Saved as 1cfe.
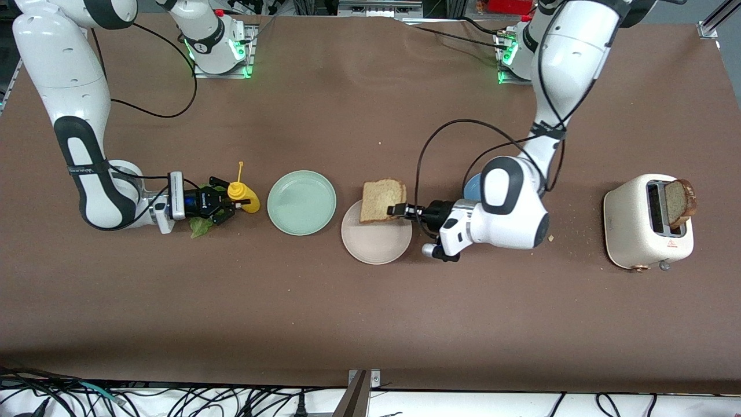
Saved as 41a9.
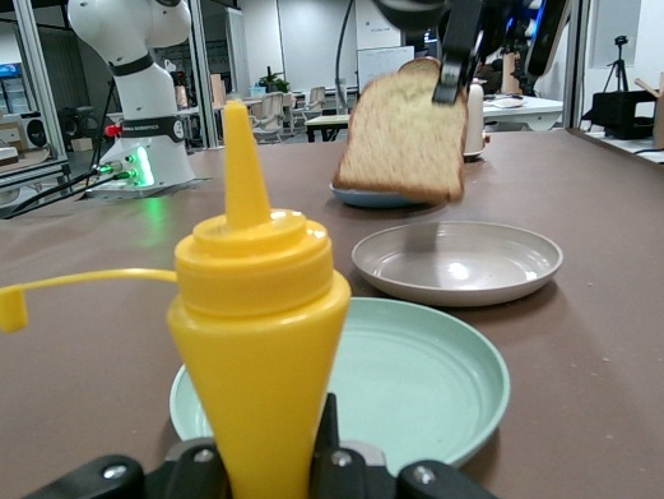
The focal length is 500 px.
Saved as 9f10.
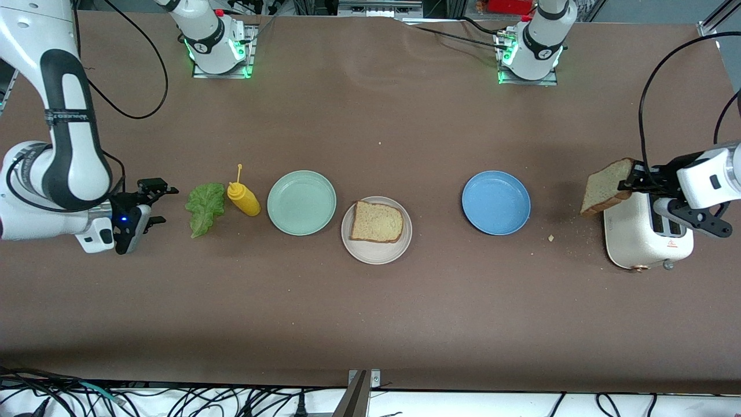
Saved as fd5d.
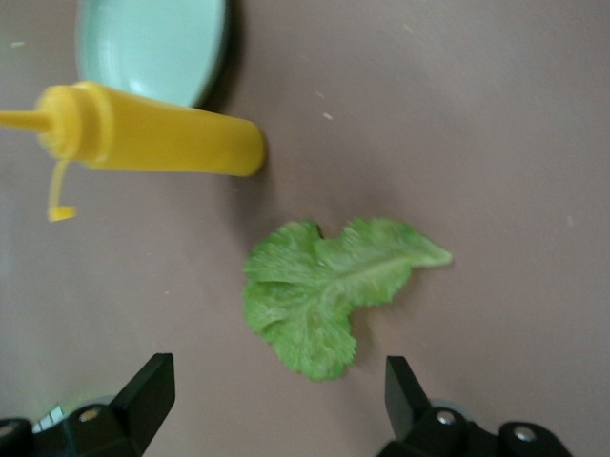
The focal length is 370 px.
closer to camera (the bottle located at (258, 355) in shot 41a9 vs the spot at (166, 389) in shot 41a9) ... bottle located at (258, 355) in shot 41a9
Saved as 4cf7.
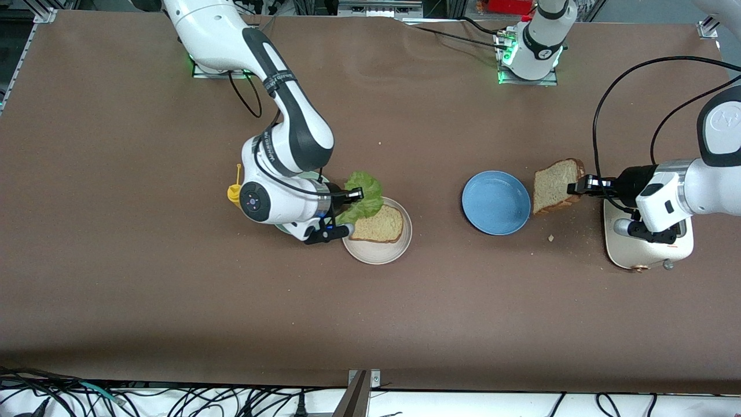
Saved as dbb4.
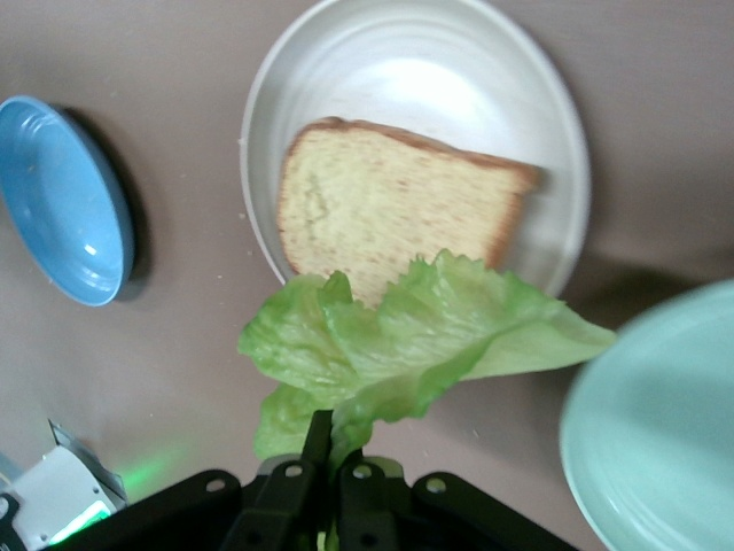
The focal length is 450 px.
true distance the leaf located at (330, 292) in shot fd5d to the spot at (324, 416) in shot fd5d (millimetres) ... 106
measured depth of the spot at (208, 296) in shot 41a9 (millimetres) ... 94
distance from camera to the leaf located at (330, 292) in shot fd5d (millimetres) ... 266
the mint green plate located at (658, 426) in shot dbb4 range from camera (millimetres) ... 225
